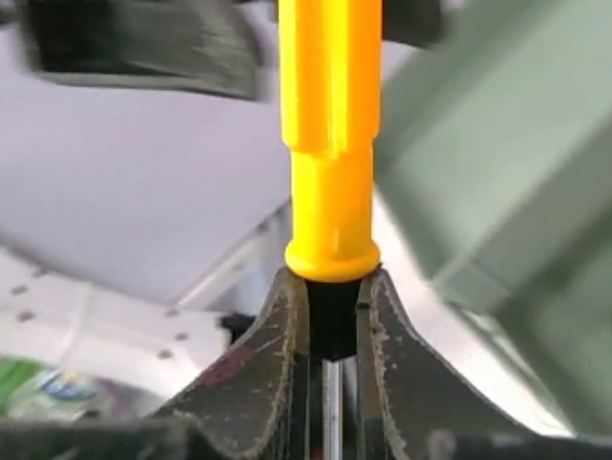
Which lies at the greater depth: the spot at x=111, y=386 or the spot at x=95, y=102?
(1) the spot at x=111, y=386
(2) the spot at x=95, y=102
1
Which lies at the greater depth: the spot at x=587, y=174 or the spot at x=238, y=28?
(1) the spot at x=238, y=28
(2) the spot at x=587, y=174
2
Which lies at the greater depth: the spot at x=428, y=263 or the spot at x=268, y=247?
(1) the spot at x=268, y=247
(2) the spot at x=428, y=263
1
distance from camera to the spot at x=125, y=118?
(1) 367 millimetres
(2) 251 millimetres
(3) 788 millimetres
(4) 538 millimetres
3
